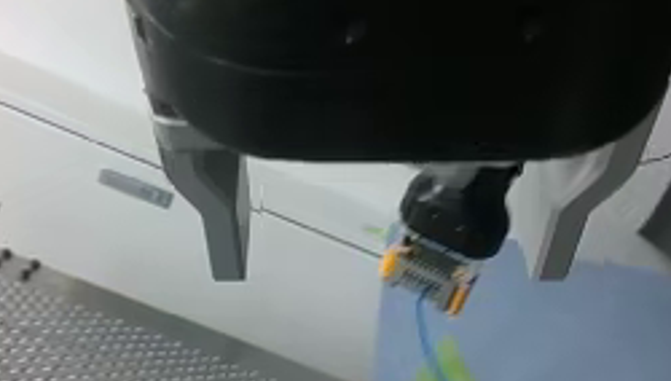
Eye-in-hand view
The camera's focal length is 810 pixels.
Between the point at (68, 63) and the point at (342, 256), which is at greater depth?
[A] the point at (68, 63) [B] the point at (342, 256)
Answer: [A] the point at (68, 63)
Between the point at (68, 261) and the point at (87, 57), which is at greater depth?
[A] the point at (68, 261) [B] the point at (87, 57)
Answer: [B] the point at (87, 57)
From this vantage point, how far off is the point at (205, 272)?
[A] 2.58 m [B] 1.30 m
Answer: [B] 1.30 m
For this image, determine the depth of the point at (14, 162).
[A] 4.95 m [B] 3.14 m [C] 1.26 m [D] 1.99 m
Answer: [C] 1.26 m
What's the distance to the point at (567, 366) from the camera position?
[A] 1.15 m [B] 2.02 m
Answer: [A] 1.15 m
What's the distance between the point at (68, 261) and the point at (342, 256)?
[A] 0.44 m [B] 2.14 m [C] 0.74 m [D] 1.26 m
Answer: [A] 0.44 m
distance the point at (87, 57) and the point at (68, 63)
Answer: 0.04 m.
